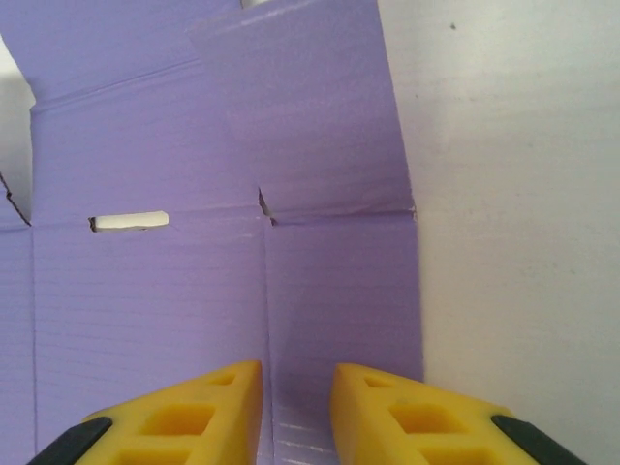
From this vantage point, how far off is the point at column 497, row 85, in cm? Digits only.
7.4
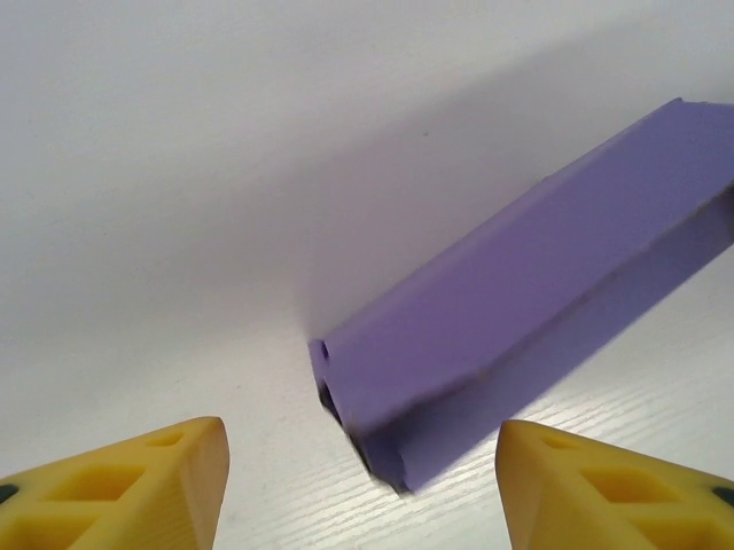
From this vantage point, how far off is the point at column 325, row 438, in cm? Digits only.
22.0
